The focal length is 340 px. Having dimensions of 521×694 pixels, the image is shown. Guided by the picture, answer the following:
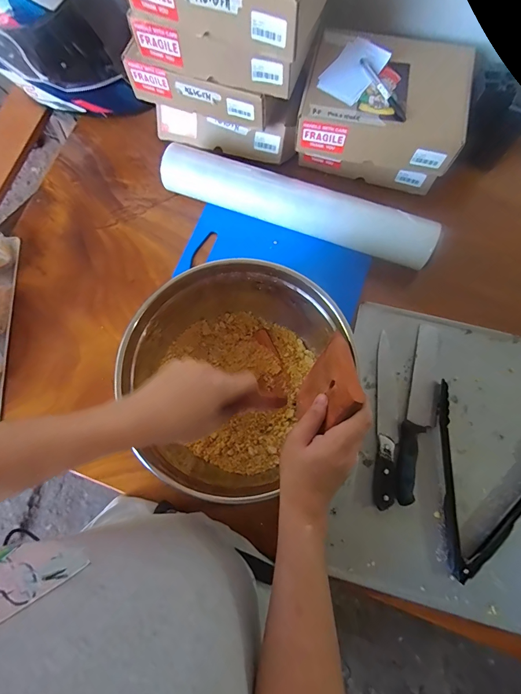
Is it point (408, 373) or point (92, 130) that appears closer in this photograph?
point (408, 373)

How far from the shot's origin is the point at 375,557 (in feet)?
1.699

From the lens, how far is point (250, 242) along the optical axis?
649 millimetres

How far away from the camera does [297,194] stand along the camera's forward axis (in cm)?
60.6

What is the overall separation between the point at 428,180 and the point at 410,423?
17.82 inches

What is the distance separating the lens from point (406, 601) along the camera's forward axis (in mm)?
500

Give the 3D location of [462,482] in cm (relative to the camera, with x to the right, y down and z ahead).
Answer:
(32.4, 21.7, 54.0)

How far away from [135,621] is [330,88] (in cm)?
72.4

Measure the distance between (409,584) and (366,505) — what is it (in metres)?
0.123

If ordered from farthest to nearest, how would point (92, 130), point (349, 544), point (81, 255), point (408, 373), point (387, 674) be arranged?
point (387, 674), point (92, 130), point (81, 255), point (408, 373), point (349, 544)

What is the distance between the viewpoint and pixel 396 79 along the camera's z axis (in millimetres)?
555

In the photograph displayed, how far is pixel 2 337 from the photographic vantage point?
24.10 inches

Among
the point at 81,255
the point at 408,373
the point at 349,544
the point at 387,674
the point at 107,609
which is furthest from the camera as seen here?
the point at 387,674

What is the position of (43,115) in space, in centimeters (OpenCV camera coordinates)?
(-45.9, -49.1, 71.4)

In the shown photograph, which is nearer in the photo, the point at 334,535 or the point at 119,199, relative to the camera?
the point at 334,535

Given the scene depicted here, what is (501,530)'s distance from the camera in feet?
1.677

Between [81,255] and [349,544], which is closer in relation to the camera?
[349,544]

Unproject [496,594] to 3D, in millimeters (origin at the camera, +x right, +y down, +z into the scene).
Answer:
(348, 365, 497)

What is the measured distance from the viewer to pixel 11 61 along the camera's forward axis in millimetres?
593

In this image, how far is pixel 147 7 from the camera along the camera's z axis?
1.602 feet

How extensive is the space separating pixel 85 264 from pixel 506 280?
2.615 feet

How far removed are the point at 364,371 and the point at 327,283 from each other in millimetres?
176

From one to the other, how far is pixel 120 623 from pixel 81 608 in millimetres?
28
